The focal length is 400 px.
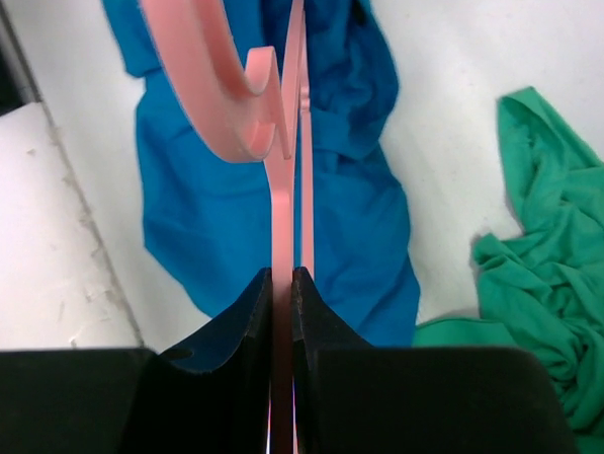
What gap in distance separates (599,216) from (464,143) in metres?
0.132

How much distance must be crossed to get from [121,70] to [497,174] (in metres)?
0.378

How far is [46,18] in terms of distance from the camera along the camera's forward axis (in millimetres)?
400

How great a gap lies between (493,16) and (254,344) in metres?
0.447

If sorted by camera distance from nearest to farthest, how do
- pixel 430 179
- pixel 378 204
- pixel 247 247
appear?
pixel 378 204, pixel 247 247, pixel 430 179

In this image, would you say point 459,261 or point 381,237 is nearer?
point 381,237

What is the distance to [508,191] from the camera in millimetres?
371

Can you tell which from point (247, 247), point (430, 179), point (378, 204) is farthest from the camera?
point (430, 179)

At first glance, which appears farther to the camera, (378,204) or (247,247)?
(247,247)

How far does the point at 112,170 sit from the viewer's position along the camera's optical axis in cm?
37.5

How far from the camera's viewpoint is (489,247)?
1.151 ft

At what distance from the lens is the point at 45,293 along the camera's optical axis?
35.6 cm

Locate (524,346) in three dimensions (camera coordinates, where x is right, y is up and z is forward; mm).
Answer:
(186, -99, 333)

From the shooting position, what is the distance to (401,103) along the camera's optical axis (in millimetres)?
387

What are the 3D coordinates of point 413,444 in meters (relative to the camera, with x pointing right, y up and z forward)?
(0.008, -0.016, 0.029)

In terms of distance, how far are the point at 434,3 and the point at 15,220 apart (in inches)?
18.12

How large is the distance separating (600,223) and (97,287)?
45.1cm

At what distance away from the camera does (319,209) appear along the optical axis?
1.076 feet

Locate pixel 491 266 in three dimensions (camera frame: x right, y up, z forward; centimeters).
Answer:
(16.3, -3.4, 34.5)

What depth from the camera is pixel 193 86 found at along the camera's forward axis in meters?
0.063

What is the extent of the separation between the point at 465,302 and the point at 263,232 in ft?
0.626

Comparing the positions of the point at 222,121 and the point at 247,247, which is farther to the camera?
the point at 247,247

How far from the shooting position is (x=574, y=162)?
0.367 m
